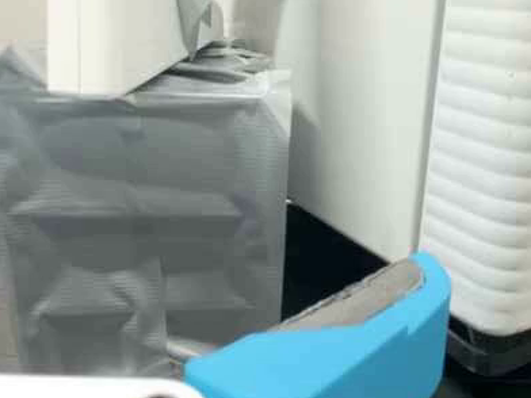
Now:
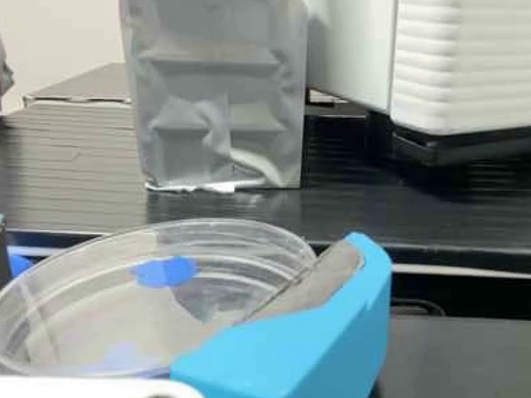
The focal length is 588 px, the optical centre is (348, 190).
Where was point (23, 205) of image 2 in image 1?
out of view
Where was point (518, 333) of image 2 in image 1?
out of view
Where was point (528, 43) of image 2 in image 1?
out of view
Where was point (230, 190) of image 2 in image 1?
out of view
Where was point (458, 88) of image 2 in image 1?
out of view
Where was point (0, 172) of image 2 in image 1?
out of view
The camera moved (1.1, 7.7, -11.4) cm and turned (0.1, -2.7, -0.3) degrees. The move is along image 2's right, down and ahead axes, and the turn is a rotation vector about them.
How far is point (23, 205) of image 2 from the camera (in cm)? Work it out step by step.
Same point in image 1: out of view, so can't triangulate
Depth: about 31.1 cm
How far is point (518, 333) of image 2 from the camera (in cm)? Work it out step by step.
Same point in image 1: out of view, so can't triangulate
Depth: about 18.8 cm
